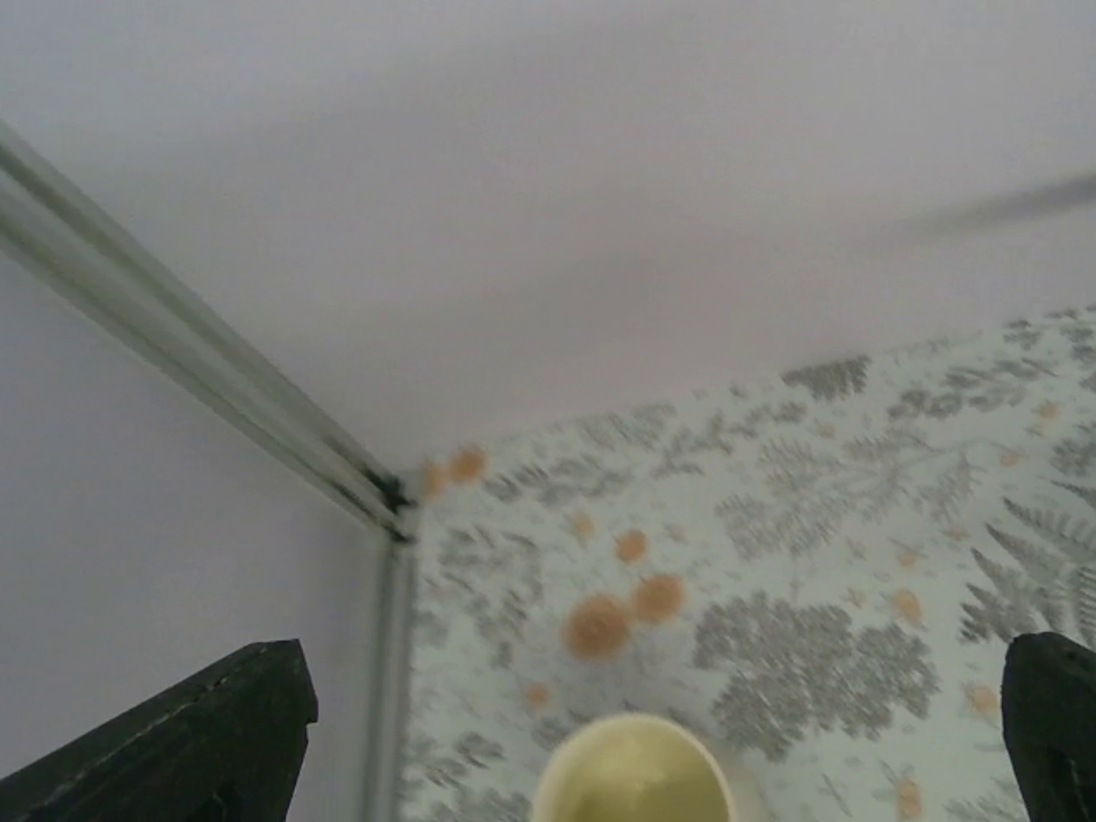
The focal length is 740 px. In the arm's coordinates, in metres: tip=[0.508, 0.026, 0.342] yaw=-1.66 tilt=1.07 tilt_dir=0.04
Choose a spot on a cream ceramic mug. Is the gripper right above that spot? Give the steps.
Cream ceramic mug: at (636, 771)
Going straight down, the gripper lands: below the image
Error right in the image ≈ -0.078 m
Error up in the image ≈ 0.038 m
Image right, in the arm's axes = (cos(yaw), sin(yaw)) = (cos(-1.66), sin(-1.66)) = (-0.089, -0.996)
Image up, in the arm's axes = (-sin(yaw), cos(yaw)) = (0.996, -0.089)
Move = error right × image right + error up × image up = -0.078 × (-0.089, -0.996) + 0.038 × (0.996, -0.089) = (0.045, 0.074) m
Goal = tip + move = (0.508, 0.026) + (0.045, 0.074) = (0.553, 0.100) m
Length of the move = √(0.045² + 0.074²) = 0.087 m
Lined up (within 0.02 m)? 0.087 ≥ 0.02, so no
